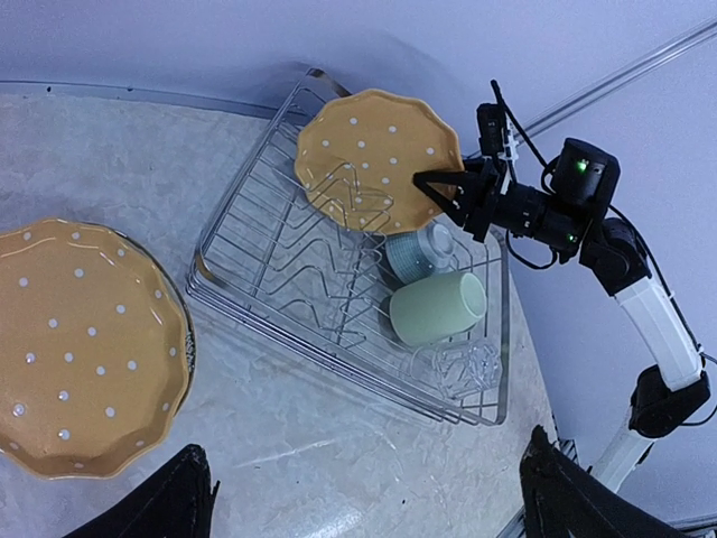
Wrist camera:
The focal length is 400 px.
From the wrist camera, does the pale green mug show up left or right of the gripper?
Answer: right
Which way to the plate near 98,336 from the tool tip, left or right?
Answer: left
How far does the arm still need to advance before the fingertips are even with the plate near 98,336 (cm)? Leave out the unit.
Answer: 14.2
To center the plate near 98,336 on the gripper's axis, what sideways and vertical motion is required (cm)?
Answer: left 19.7, down 6.8
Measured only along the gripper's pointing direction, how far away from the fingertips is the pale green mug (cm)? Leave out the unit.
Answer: 32.6
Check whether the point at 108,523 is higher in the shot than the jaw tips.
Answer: no
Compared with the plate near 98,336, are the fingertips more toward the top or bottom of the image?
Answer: bottom
